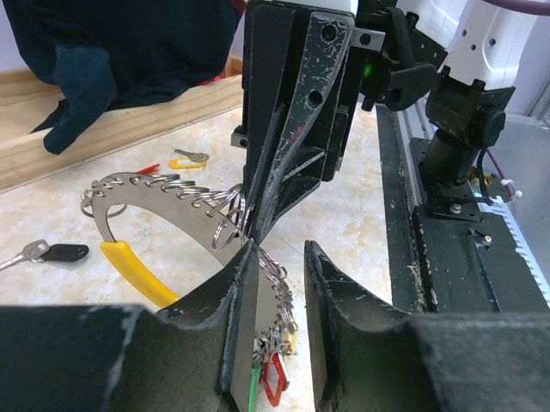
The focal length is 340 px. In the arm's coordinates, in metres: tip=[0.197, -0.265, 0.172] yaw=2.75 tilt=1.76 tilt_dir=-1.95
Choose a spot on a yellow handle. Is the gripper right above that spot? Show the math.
Yellow handle: pixel (119, 253)
Where the gripper would land: (273, 391)
Error right in the picture ≈ -0.091 m
Error up in the picture ≈ 0.024 m
Picture right, in the arm's axes = (cos(yaw), sin(yaw)) = (cos(2.75), sin(2.75)) = (-0.924, 0.382)
Picture up, in the arm's axes = (-sin(yaw), cos(yaw)) = (-0.382, -0.924)
Move = error right × picture right + error up × picture up = -0.091 × (-0.924, 0.382) + 0.024 × (-0.382, -0.924) = (0.075, -0.057) m
Goal = tip + move = (0.197, -0.265) + (0.075, -0.057) = (0.272, -0.322) m
Length of the move = √(0.075² + (-0.057)²) = 0.094 m
Lined up (within 0.02 m)? 0.094 ≥ 0.02, so no
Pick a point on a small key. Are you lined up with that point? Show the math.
Small key: pixel (35, 249)
Where the gripper would land: (273, 391)
Error right in the picture ≈ -0.239 m
Error up in the picture ≈ 0.120 m
Picture right, in the arm's axes = (cos(yaw), sin(yaw)) = (cos(2.75), sin(2.75)) = (-0.924, 0.382)
Picture up, in the arm's axes = (-sin(yaw), cos(yaw)) = (-0.382, -0.924)
Move = error right × picture right + error up × picture up = -0.239 × (-0.924, 0.382) + 0.120 × (-0.382, -0.924) = (0.175, -0.202) m
Goal = tip + move = (0.197, -0.265) + (0.175, -0.202) = (0.372, -0.467) m
Length of the move = √(0.175² + (-0.202)²) = 0.267 m
Lined up (within 0.02 m)? 0.267 ≥ 0.02, so no
